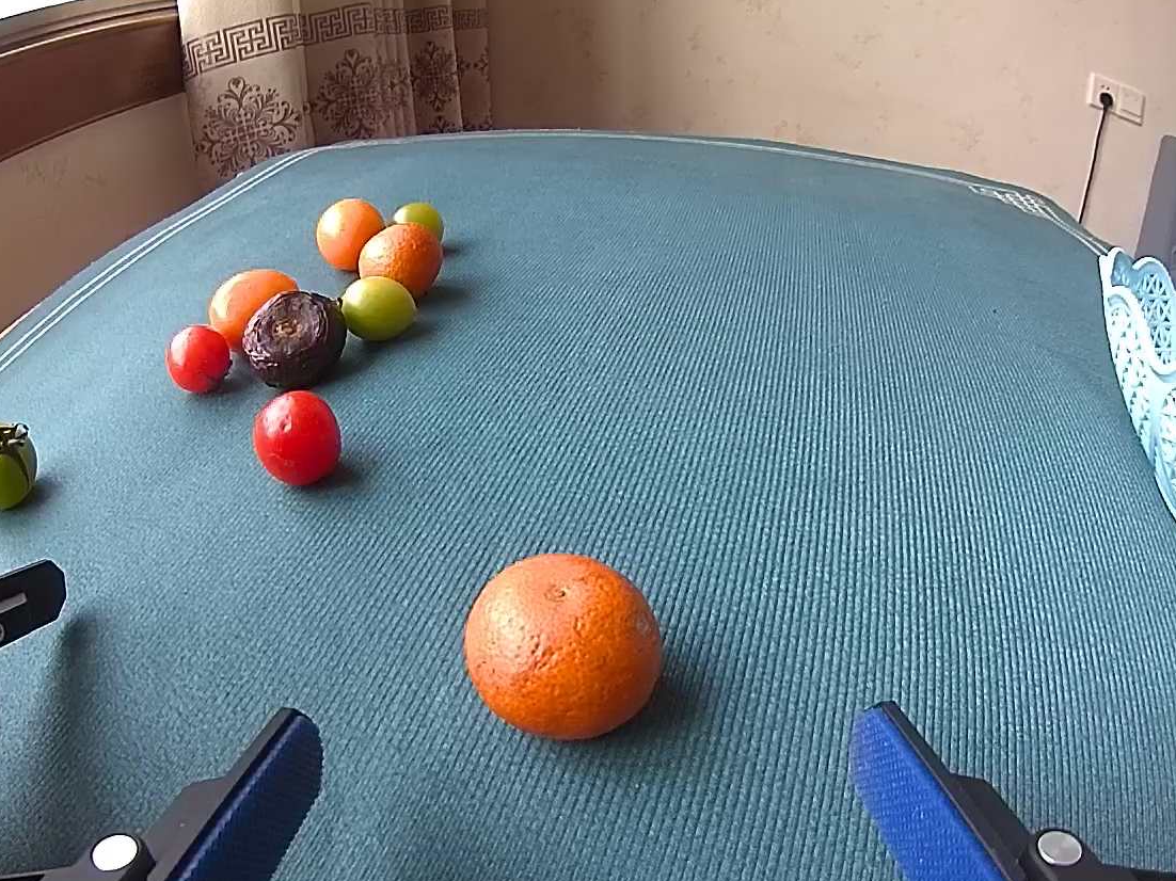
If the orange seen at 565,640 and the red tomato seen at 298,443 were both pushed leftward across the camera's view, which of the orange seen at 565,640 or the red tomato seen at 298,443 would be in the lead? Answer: The red tomato.
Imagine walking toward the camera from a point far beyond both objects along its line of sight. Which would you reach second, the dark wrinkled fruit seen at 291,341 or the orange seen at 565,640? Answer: The orange.
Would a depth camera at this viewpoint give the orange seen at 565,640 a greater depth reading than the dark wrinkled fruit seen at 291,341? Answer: No.
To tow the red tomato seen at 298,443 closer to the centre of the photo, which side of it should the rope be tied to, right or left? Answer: Right.
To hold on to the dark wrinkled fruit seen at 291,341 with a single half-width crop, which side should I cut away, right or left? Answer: Right.
